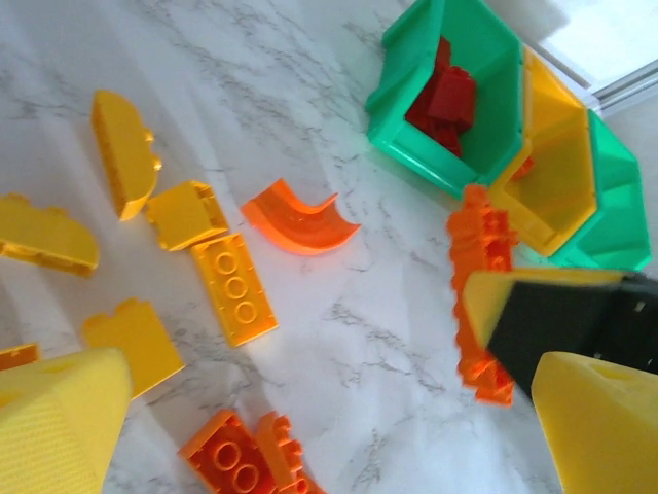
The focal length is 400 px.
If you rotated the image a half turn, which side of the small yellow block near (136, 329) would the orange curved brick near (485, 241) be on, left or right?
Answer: Left.
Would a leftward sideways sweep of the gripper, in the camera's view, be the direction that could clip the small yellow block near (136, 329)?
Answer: Yes.
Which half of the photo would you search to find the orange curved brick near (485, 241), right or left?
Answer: Right.
